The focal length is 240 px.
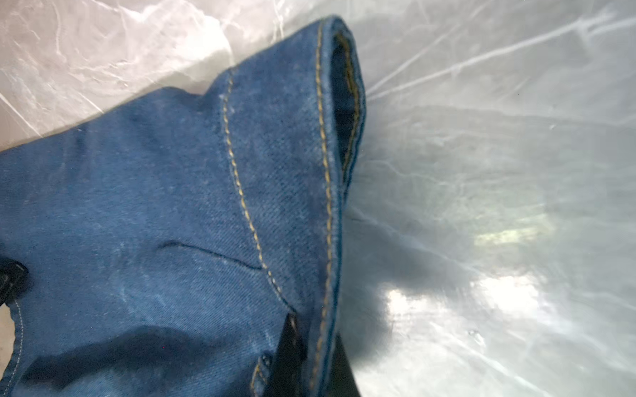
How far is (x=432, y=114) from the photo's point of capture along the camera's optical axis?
0.345ft

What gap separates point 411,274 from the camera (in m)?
0.12

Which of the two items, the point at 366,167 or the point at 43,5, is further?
the point at 43,5

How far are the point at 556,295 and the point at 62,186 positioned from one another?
32.0 cm

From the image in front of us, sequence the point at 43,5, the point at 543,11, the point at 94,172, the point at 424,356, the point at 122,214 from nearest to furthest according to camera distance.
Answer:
the point at 543,11, the point at 424,356, the point at 122,214, the point at 94,172, the point at 43,5

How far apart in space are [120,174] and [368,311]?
0.588 feet

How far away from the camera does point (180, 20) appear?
14.6cm

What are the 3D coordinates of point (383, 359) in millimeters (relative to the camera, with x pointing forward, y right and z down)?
(132, 35, 79)

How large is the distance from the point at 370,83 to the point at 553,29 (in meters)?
0.07

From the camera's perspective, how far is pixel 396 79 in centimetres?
10.8

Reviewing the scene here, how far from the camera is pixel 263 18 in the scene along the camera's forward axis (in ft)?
0.41

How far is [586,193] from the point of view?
0.09 m

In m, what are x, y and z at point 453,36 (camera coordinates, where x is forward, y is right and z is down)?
(0.098, 0.056, -0.063)

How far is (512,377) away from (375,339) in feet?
0.19

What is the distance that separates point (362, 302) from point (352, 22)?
0.430ft

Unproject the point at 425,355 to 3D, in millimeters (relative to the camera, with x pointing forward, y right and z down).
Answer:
(124, 53, 72)

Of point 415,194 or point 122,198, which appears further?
point 122,198

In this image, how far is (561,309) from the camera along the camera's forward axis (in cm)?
10.1

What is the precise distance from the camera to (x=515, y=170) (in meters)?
0.10

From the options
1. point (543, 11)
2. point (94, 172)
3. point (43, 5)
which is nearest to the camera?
point (543, 11)

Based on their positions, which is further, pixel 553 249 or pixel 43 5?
pixel 43 5

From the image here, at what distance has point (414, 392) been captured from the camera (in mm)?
129

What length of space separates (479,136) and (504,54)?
30 mm
